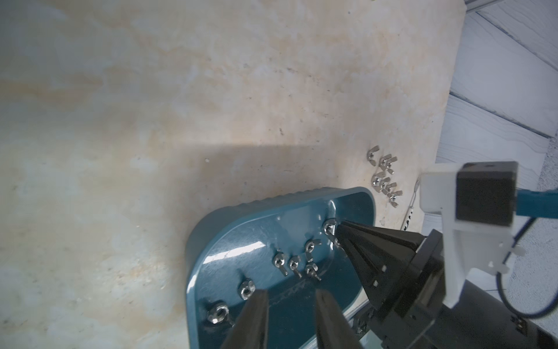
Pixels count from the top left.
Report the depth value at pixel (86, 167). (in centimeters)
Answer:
13.4 centimeters.
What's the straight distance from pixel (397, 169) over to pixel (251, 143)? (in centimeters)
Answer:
37.4 centimeters.
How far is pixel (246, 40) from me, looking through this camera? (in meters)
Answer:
0.184 meters.
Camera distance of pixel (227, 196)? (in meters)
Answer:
0.201 meters.
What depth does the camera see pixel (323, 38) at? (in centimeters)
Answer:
24.2 centimeters.
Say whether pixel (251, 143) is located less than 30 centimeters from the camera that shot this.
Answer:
Yes.
